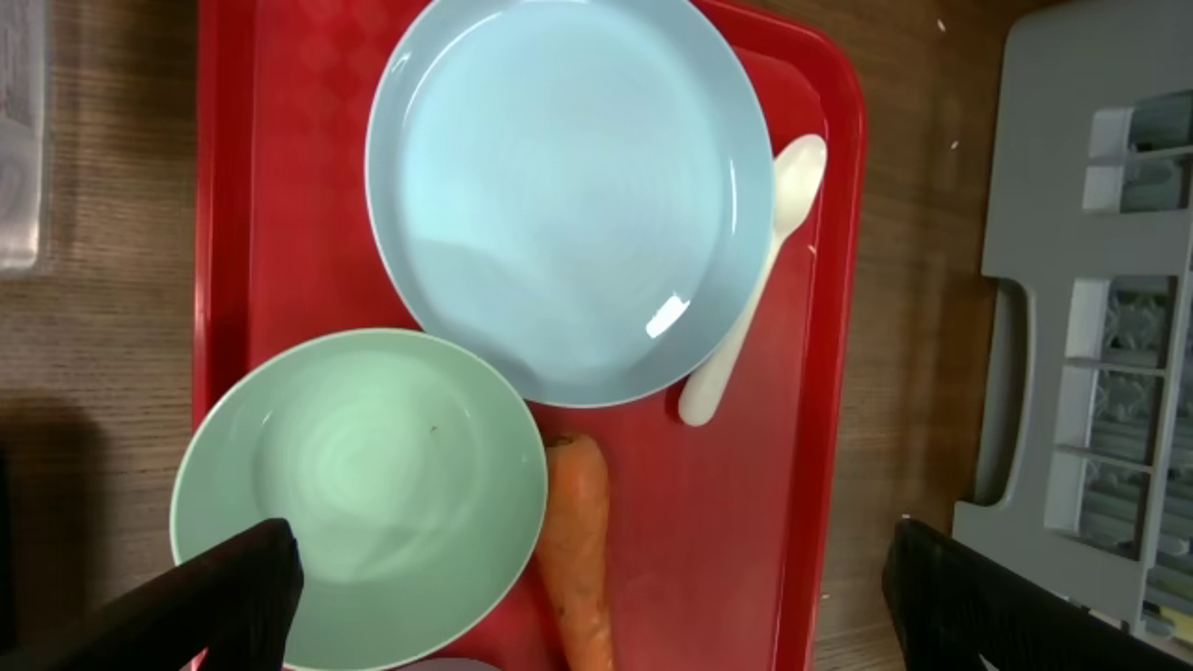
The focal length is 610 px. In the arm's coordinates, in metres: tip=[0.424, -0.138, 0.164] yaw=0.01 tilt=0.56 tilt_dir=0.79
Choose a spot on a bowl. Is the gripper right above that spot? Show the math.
Bowl: pixel (370, 440)
Where the gripper would land: (428, 391)
Offset right in the image ≈ -0.022 m
Offset up in the image ≈ -0.020 m
Image right, in the arm's axes = (cos(yaw), sin(yaw)) = (cos(0.01), sin(0.01)) = (1.000, 0.010)
Image up, in the arm's axes = (-sin(yaw), cos(yaw)) = (-0.010, 1.000)
Move = offset right × image right + offset up × image up = -0.022 × (1.000, 0.010) + (-0.020) × (-0.010, 1.000) = (-0.022, -0.020) m
Goal = tip + move = (0.424, -0.138) + (-0.022, -0.020) = (0.402, -0.158) m
Length of the move = √((-0.022)² + (-0.020)²) = 0.030 m
Lined up (within 0.02 m)? 0.030 ≥ 0.02, so no
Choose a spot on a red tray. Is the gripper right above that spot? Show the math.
Red tray: pixel (718, 522)
Where the gripper would land: (428, 391)
Offset right in the image ≈ 0.152 m
Offset up in the image ≈ -0.082 m
Image right, in the arm's axes = (cos(yaw), sin(yaw)) = (cos(0.01), sin(0.01)) = (1.000, 0.010)
Image up, in the arm's axes = (-sin(yaw), cos(yaw)) = (-0.010, 1.000)
Move = offset right × image right + offset up × image up = 0.152 × (1.000, 0.010) + (-0.082) × (-0.010, 1.000) = (0.153, -0.080) m
Goal = tip + move = (0.424, -0.138) + (0.153, -0.080) = (0.577, -0.218) m
Length of the move = √(0.153² + (-0.080)²) = 0.173 m
Lined up (within 0.02 m)? 0.173 ≥ 0.02, so no
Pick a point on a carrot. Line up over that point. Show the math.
Carrot: pixel (569, 550)
Where the gripper would land: (428, 391)
Offset right in the image ≈ 0.052 m
Offset up in the image ≈ -0.066 m
Image right, in the arm's axes = (cos(yaw), sin(yaw)) = (cos(0.01), sin(0.01)) = (1.000, 0.010)
Image up, in the arm's axes = (-sin(yaw), cos(yaw)) = (-0.010, 1.000)
Move = offset right × image right + offset up × image up = 0.052 × (1.000, 0.010) + (-0.066) × (-0.010, 1.000) = (0.053, -0.065) m
Goal = tip + move = (0.424, -0.138) + (0.053, -0.065) = (0.477, -0.203) m
Length of the move = √(0.053² + (-0.065)²) = 0.084 m
Already lined up (within 0.02 m)? 0.084 ≥ 0.02, so no
